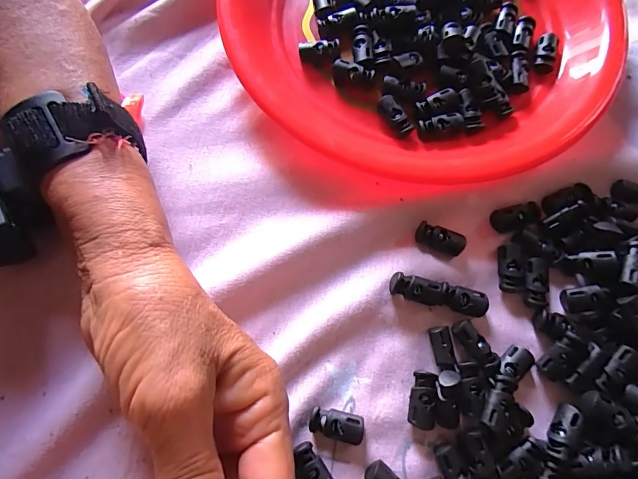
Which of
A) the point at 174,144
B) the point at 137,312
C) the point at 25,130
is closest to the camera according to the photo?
the point at 137,312

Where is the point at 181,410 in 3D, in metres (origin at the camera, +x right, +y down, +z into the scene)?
(-0.048, 0.060, 0.137)

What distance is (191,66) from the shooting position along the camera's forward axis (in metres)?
0.25

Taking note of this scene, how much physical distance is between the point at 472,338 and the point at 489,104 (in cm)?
14.3

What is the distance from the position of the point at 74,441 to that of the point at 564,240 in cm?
28.5

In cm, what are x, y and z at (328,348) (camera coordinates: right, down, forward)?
(0.6, 5.9, 21.2)

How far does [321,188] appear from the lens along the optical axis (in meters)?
0.23

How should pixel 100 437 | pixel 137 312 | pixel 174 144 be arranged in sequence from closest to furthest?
pixel 137 312 → pixel 100 437 → pixel 174 144

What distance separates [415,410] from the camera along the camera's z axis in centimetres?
20.0

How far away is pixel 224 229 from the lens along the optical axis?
22.7cm

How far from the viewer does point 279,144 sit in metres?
0.24

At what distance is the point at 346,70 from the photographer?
0.24 metres

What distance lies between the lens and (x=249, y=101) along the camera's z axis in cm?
24.6

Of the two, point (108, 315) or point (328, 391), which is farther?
point (328, 391)

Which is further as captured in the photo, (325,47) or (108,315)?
(325,47)

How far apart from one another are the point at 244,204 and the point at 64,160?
9.2 cm

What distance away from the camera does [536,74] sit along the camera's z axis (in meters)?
0.25

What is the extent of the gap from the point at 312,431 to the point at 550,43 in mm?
286

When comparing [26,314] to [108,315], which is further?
[26,314]

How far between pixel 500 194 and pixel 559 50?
0.382ft

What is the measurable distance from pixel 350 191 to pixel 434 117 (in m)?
0.07

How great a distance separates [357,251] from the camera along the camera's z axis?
0.22 m

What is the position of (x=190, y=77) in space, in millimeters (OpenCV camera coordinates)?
(-86, -108, 250)
